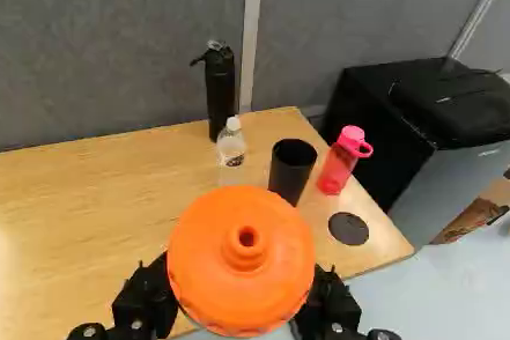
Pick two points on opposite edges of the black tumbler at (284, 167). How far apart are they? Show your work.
Actual size ~ 7.5 cm
Edges: (271, 162), (308, 177)
Apparent size = sqrt((308 - 271)**2 + (177 - 162)**2) = 40 px
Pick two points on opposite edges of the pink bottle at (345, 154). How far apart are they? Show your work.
Actual size ~ 16.1 cm
Edges: (318, 187), (363, 134)
Apparent size = sqrt((363 - 318)**2 + (187 - 134)**2) = 70 px
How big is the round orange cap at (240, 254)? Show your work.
Actual size ~ 6.3 cm
Edges: (240, 186), (240, 335)
Apparent size = 335 - 186 = 149 px
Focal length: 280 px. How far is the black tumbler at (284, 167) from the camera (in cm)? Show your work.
Depth = focal length * actual size / apparent size = 280 * 7.5 / 40 = 52.5 cm
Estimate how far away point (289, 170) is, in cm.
51.3
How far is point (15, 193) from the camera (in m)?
0.66
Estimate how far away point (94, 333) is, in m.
0.12
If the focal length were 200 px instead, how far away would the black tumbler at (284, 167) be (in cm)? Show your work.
Depth = focal length * actual size / apparent size = 200 * 7.5 / 40 = 37.5 cm
